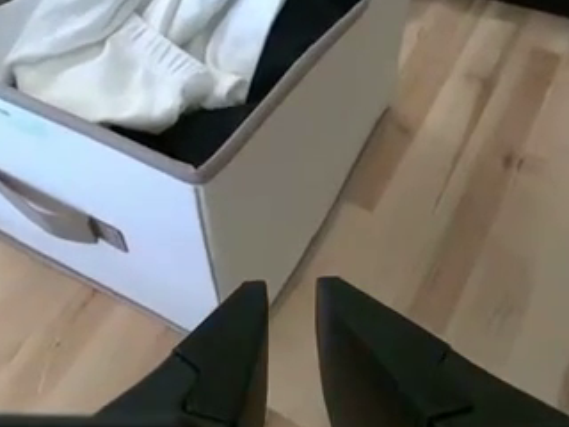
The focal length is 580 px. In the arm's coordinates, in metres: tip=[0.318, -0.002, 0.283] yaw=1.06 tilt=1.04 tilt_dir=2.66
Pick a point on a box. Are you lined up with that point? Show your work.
Box: pixel (166, 228)
Where the gripper would land if lowered vertically: below the image
Error right in the image ≈ -0.052 m
Error up in the image ≈ 0.122 m
Image right, in the arm's axes = (cos(yaw), sin(yaw)) = (cos(1.06), sin(1.06)) = (0.489, 0.872)
Image up, in the arm's axes = (-sin(yaw), cos(yaw)) = (-0.872, 0.489)
Move = error right * image right + error up * image up = -0.052 * (0.489, 0.872) + 0.122 * (-0.872, 0.489) = (-0.132, 0.014) m
New position = tip + move = (0.318, -0.002) + (-0.132, 0.014) = (0.186, 0.012) m
Length of the move = sqrt((-0.132)^2 + 0.014^2) = 0.133 m
Lined up (within 0.02 m)? 0.133 >= 0.02, so no
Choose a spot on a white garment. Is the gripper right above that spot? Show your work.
White garment: pixel (130, 66)
Where the gripper would land if lowered vertically: below the image
Error right in the image ≈ -0.079 m
Error up in the image ≈ 0.233 m
Image right, in the arm's axes = (cos(yaw), sin(yaw)) = (cos(1.06), sin(1.06)) = (0.489, 0.872)
Image up, in the arm's axes = (-sin(yaw), cos(yaw)) = (-0.872, 0.489)
Move = error right * image right + error up * image up = -0.079 * (0.489, 0.872) + 0.233 * (-0.872, 0.489) = (-0.242, 0.045) m
New position = tip + move = (0.318, -0.002) + (-0.242, 0.045) = (0.076, 0.043) m
Length of the move = sqrt((-0.242)^2 + 0.045^2) = 0.246 m
Lined up (within 0.02 m)? 0.246 >= 0.02, so no
